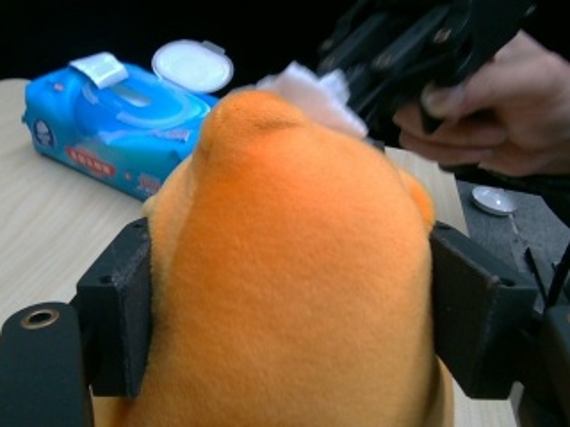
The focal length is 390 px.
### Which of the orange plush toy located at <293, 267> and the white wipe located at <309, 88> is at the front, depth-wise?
The orange plush toy is closest.

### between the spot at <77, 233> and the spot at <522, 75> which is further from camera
The spot at <77, 233>, by depth.

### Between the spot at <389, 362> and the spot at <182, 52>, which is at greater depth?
The farther one is the spot at <182, 52>.

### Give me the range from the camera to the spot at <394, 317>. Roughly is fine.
Around 78 millimetres.

